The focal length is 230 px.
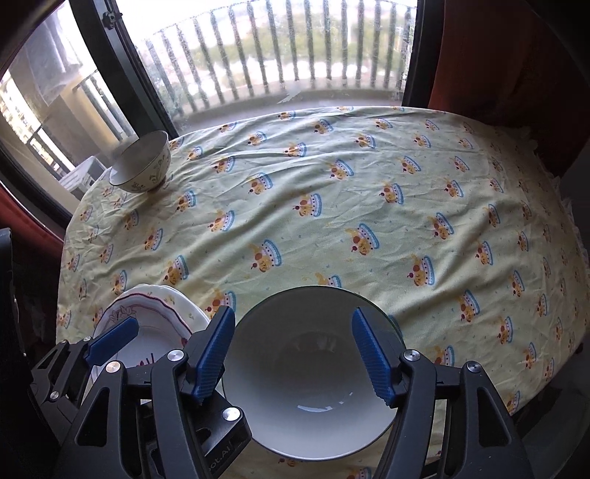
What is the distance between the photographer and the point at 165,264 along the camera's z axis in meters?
0.274

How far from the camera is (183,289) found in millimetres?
256

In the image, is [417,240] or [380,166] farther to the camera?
[380,166]

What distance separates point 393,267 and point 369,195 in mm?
105

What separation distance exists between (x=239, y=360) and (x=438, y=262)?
248 mm

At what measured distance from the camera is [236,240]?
0.915 ft

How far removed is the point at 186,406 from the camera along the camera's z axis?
61 millimetres

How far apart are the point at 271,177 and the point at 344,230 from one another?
133 millimetres

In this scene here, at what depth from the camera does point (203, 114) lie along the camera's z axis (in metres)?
0.551

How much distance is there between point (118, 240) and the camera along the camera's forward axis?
0.308m

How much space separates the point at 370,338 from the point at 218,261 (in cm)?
22.0

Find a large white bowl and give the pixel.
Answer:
(310, 372)

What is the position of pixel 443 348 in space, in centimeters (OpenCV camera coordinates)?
(17.0, 10.8, 20.0)

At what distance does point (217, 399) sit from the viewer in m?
0.069

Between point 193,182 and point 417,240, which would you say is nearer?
point 417,240

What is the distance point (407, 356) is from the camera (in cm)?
7.3

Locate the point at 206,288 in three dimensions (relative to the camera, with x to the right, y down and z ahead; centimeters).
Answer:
(-10.3, 4.2, 25.5)

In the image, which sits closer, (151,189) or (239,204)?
(239,204)
